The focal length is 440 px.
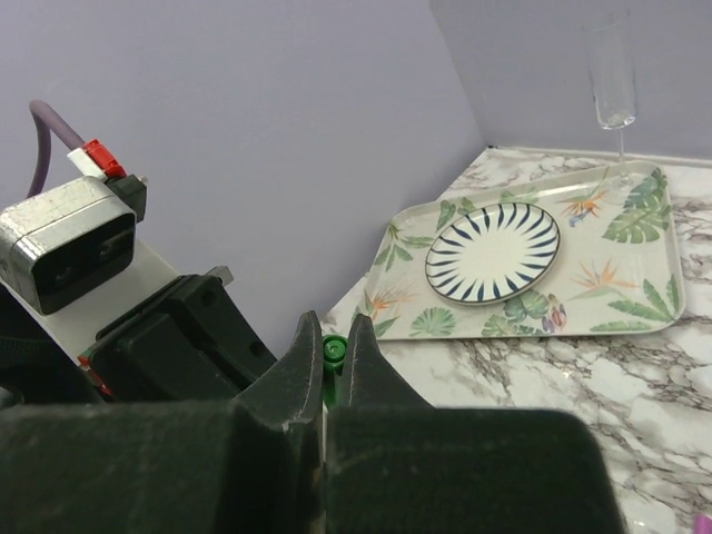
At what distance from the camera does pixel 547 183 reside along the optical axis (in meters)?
0.712

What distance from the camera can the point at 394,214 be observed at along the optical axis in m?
0.852

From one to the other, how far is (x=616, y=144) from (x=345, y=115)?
17.41 inches

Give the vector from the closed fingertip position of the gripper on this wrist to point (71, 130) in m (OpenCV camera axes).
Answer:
(-0.122, -0.081, 0.043)

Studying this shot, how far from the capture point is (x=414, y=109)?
808 millimetres

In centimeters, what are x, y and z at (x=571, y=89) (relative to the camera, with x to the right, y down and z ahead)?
(33.4, -28.3, 68.1)

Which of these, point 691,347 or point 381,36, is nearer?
point 691,347

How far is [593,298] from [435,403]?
0.235m

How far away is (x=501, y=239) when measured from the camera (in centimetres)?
66.9

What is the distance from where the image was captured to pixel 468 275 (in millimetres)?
653

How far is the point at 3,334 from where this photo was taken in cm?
20.9

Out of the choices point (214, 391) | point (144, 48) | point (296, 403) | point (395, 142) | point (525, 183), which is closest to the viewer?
point (296, 403)

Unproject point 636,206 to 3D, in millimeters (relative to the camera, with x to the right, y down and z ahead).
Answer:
(385, -87, 598)

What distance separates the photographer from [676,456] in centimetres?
39.2

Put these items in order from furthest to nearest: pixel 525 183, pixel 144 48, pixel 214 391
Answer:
pixel 525 183, pixel 144 48, pixel 214 391

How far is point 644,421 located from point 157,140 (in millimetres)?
667

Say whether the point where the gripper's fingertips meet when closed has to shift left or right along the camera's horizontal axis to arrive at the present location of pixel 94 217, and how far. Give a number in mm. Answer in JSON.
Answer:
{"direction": "left", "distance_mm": 90}

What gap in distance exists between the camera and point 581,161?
2.388ft

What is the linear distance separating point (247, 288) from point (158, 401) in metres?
0.563

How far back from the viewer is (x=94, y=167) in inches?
7.08

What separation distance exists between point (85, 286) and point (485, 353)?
49.2cm

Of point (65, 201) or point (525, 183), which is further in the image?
point (525, 183)

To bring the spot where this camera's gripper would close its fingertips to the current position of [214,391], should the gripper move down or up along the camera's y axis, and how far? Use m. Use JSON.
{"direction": "down", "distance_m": 0.032}

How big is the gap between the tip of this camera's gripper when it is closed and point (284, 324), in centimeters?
65.6

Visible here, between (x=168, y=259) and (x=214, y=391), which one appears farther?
(x=168, y=259)

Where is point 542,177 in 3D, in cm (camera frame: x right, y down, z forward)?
(31.6, -15.9, 75.0)

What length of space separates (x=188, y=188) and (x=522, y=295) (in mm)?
496
